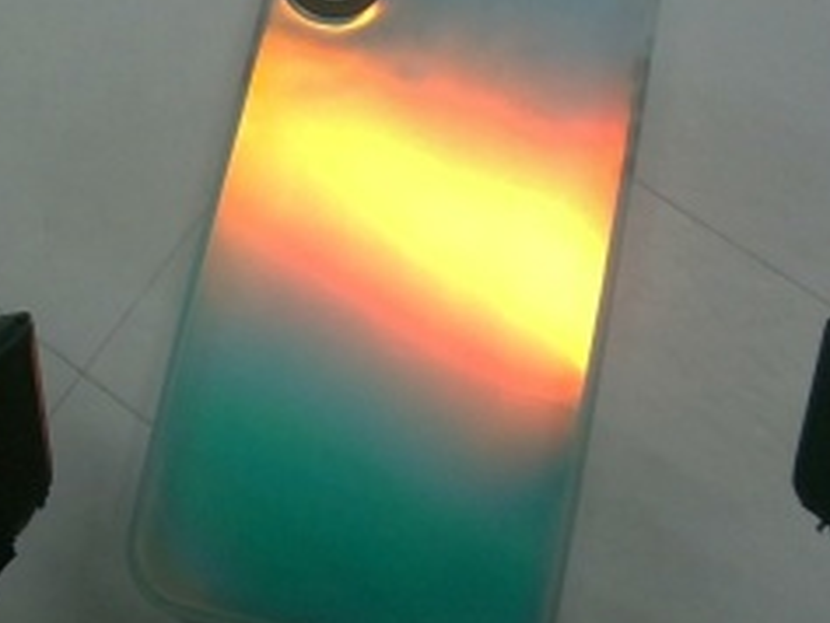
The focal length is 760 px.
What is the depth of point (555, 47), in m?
0.154
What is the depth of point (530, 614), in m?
0.137
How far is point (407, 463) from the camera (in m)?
0.142
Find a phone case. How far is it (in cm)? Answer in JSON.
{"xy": [404, 285], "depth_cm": 14.7}
